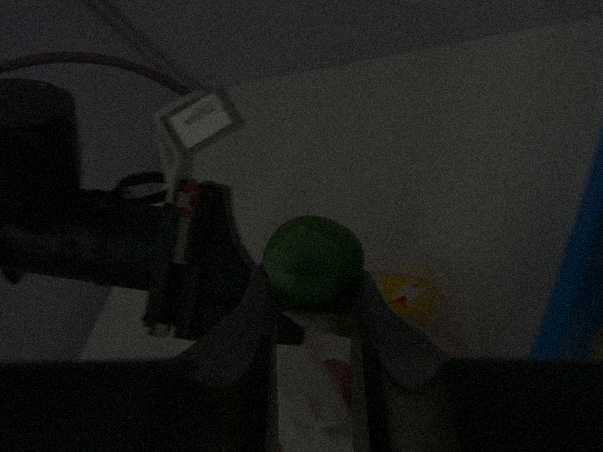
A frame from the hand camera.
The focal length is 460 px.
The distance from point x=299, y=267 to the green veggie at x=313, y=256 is 0.5cm.
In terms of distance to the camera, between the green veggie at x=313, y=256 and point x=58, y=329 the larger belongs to point x=58, y=329.
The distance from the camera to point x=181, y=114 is 27.6cm.
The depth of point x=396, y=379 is 6.2cm.
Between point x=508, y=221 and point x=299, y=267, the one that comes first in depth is point x=299, y=267.
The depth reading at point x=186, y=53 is 94.9cm.
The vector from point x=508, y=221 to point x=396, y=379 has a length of 49.7cm.
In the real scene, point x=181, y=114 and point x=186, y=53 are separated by 75.1cm, point to point.
